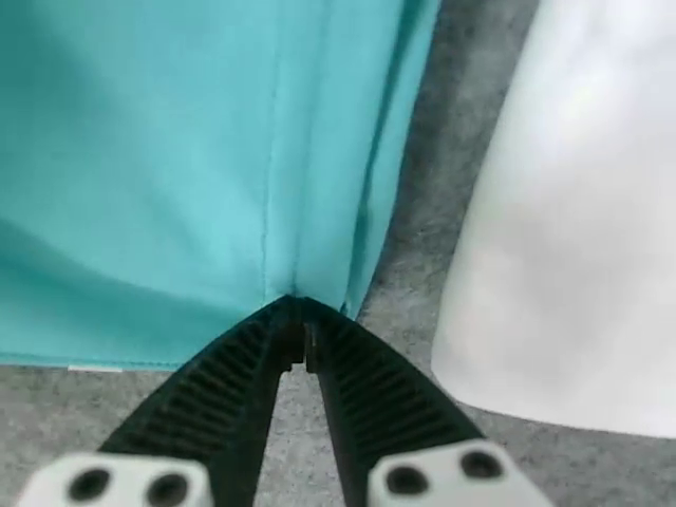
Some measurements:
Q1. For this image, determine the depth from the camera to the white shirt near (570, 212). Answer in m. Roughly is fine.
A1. 0.10 m

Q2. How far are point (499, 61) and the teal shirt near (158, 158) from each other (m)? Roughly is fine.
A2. 0.08 m

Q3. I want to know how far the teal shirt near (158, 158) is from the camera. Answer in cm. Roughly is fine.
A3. 12 cm

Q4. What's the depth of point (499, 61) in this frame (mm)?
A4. 102 mm

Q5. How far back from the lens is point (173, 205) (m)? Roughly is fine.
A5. 0.12 m

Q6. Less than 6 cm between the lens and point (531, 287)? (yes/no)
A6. No

